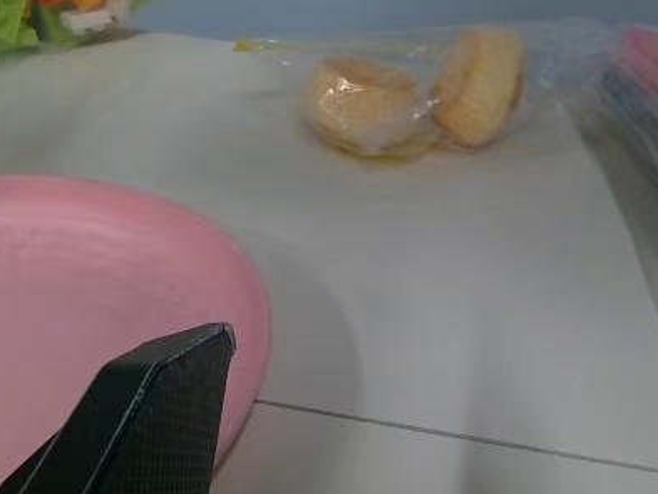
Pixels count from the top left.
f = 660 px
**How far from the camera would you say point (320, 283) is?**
27.3 cm.

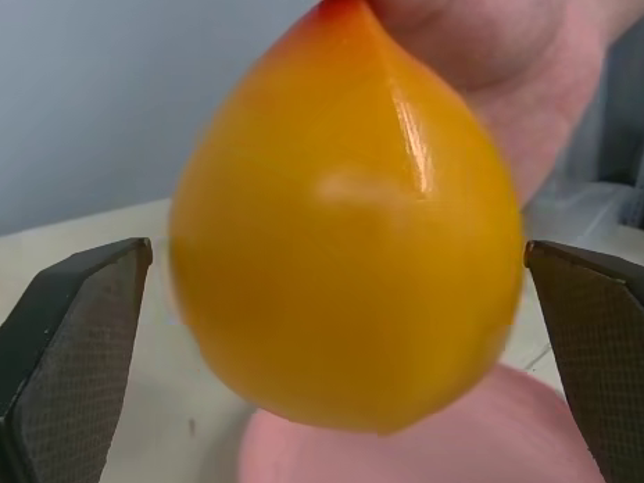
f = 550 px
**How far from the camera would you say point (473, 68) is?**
15.1 cm.

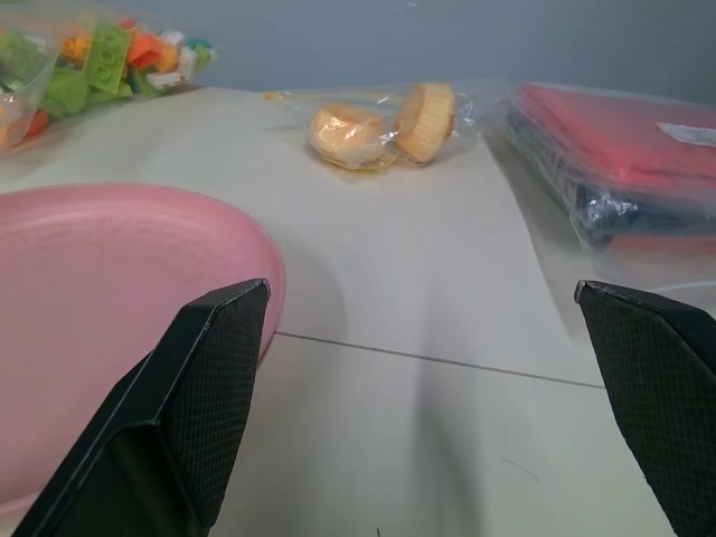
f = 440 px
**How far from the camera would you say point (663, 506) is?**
7.1 cm.

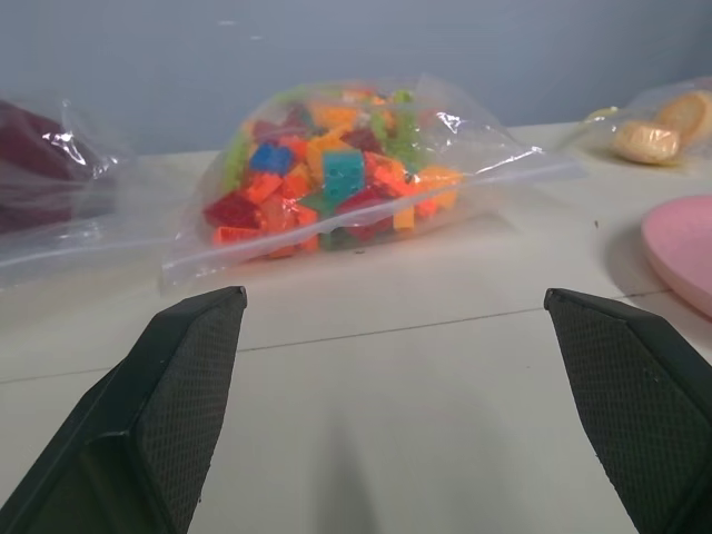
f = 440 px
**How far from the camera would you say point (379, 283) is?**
30.1 cm.

